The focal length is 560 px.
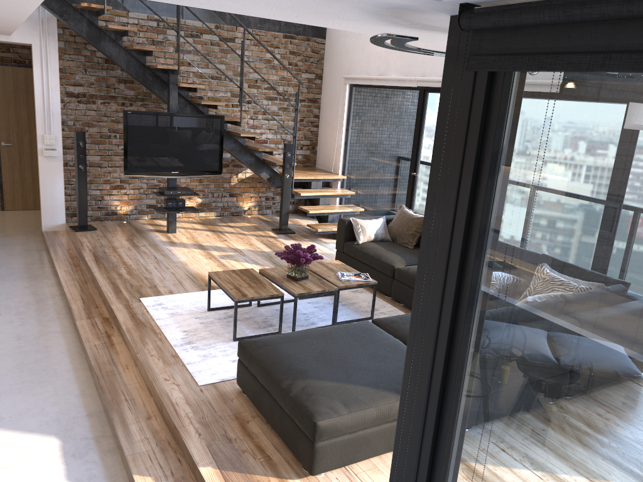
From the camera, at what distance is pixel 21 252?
6535 millimetres

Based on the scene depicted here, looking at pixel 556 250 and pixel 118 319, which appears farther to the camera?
pixel 118 319

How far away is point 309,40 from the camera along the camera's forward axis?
822cm

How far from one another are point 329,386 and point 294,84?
6237 mm

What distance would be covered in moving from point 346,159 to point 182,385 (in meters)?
5.30

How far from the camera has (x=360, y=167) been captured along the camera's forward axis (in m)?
7.92

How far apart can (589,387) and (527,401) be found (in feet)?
0.52

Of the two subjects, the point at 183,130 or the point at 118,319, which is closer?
the point at 118,319

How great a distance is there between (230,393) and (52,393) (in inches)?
49.0

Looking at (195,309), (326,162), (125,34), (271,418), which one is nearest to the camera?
(271,418)

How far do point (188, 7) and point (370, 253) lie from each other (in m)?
3.49

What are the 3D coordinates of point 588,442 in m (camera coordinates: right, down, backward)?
(0.50, 0.36, -1.05)

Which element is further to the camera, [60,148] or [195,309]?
[60,148]

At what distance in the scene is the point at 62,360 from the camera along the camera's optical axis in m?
4.16

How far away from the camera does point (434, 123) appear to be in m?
6.56

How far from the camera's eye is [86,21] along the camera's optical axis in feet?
20.7

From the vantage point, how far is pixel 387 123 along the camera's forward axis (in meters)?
7.30

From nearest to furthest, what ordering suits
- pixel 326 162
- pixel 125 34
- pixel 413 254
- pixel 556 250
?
1. pixel 556 250
2. pixel 413 254
3. pixel 125 34
4. pixel 326 162

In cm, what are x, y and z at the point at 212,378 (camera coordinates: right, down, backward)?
(-72, 85, -366)

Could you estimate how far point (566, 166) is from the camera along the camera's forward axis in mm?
1047

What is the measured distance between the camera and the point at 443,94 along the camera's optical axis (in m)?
1.26

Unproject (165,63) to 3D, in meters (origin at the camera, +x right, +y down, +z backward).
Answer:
(-2.04, -2.43, -7.29)

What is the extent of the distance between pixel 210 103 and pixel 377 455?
510cm
